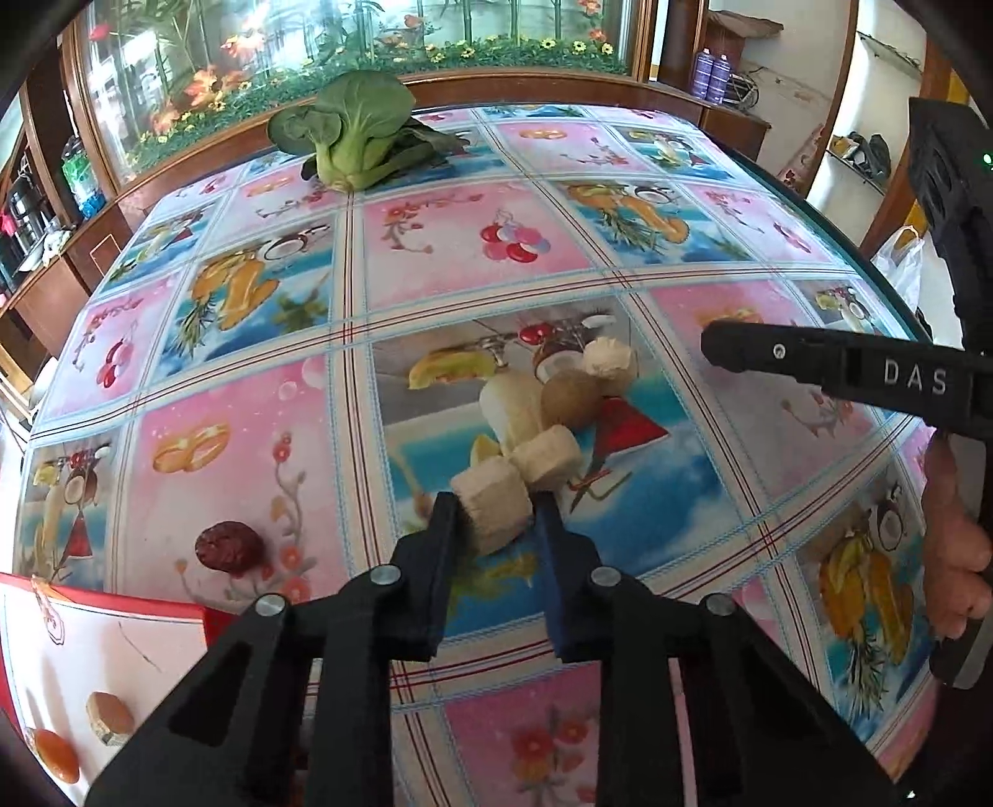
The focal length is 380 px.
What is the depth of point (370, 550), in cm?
11.7
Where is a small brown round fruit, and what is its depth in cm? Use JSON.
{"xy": [570, 396], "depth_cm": 13.1}
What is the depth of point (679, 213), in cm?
24.4
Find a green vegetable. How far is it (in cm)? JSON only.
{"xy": [360, 133], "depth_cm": 21.8}
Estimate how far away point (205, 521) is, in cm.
11.8
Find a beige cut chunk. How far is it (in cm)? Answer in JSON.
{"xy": [491, 491], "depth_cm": 11.1}
